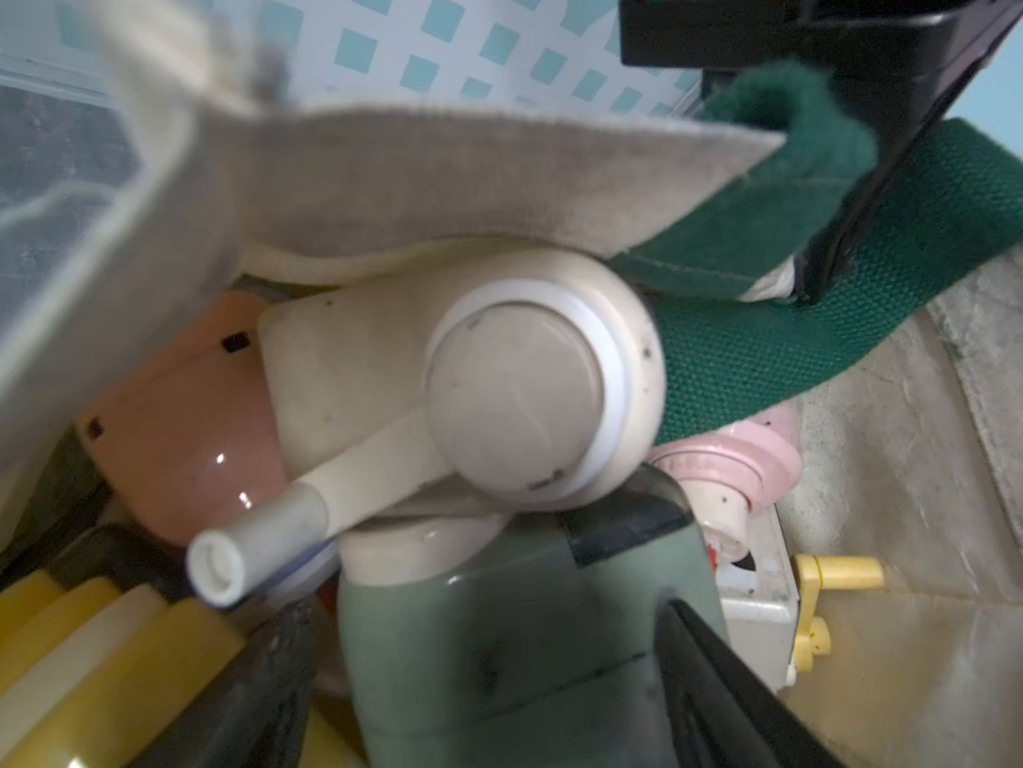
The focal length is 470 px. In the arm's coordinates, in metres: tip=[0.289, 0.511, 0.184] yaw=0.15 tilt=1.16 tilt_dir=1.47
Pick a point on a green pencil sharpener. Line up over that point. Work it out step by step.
Green pencil sharpener: pixel (517, 677)
Spot straight below the gripper: (489, 643)
Error right in the picture ~ 0.007 m
Error up in the picture ~ -0.005 m
Picture right, in the arm's axes = (cos(yaw), sin(yaw)) = (cos(0.15), sin(0.15)) = (0.989, 0.149)
Picture up, in the arm's axes = (-sin(yaw), cos(yaw)) = (-0.149, 0.989)
Move = error right * picture right + error up * picture up = 0.007 * (0.989, 0.149) + (-0.005) * (-0.149, 0.989) = (0.008, -0.004) m
Target = tip + move = (0.289, 0.511) + (0.008, -0.004) = (0.297, 0.507) m
Distance to move = sqrt(0.008**2 + (-0.004)**2) = 0.009 m
Already lined up (within 0.02 m)? 0.009 < 0.02, so yes
